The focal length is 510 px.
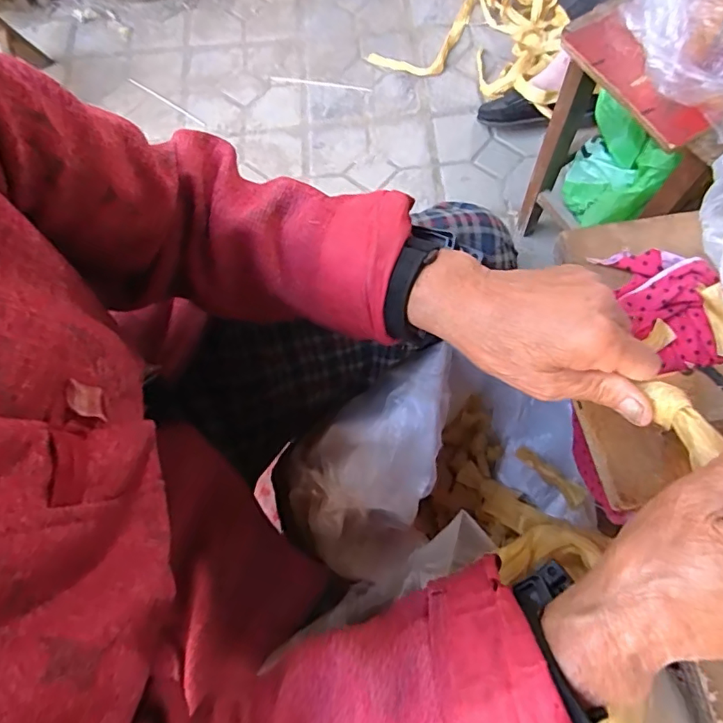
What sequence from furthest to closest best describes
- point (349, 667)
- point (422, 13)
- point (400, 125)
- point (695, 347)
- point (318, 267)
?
point (422, 13) > point (400, 125) > point (695, 347) > point (318, 267) > point (349, 667)

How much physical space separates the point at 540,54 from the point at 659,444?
0.955m

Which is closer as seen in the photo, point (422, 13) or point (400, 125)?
point (400, 125)

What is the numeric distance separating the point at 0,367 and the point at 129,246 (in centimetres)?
11.7

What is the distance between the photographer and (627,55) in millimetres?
457

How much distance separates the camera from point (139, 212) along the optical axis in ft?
0.970

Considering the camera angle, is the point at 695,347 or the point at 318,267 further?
the point at 695,347

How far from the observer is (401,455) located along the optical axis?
0.419m

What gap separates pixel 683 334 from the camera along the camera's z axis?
355 millimetres

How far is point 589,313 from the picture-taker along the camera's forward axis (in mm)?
244

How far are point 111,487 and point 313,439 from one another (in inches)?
8.32

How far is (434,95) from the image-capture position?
979 mm

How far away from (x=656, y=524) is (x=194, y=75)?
1.211 metres

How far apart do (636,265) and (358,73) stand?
0.878 m

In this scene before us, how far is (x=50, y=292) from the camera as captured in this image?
0.850 feet

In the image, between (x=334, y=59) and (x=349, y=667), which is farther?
(x=334, y=59)

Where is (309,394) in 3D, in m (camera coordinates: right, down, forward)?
(-0.041, 0.025, 0.458)

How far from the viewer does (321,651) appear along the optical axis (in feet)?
0.909

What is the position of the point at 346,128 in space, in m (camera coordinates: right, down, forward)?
(-0.027, -0.475, 0.988)

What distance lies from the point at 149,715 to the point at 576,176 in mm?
754

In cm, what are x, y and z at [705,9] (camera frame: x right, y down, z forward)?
(30.7, -31.4, 38.3)

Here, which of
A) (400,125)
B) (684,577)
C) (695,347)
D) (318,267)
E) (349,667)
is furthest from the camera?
(400,125)

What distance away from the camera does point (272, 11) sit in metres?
1.088
